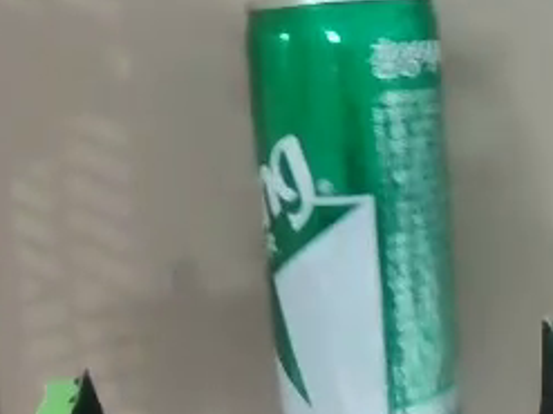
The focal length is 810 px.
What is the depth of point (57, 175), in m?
0.258
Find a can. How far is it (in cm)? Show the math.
Pixel: (345, 61)
Edge pixels: (268, 246), (449, 234)
Apparent size = √((449 − 268)² + (246 − 234)²) = 181 px
Physical size ≈ 4.7 cm
Distance = focal length × physical size / apparent size = 810 × 4.7 / 181 = 21.0 cm
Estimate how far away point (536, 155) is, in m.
0.244
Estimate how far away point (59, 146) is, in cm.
25.7
